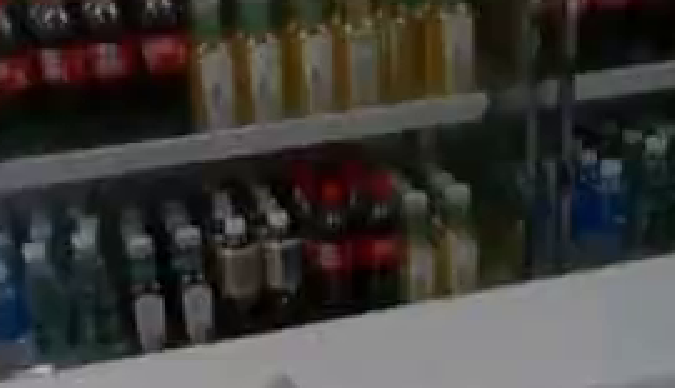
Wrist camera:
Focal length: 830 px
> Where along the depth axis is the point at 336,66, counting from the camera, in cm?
122.8 cm
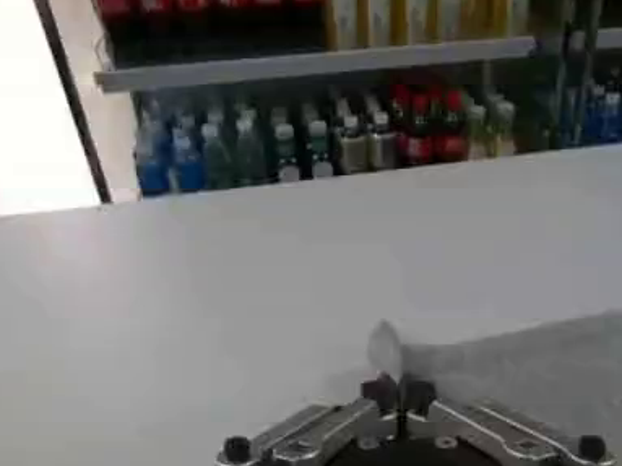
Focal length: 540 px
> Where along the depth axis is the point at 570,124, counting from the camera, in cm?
110.0 cm
